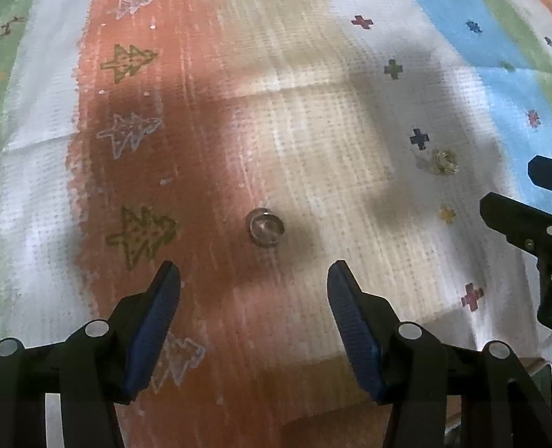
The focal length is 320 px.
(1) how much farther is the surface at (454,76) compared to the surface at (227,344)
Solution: 0.057 m
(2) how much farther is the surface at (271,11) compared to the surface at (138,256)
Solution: 0.051 m
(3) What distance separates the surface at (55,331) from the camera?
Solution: 0.148 m
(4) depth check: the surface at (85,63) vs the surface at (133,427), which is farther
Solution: the surface at (85,63)
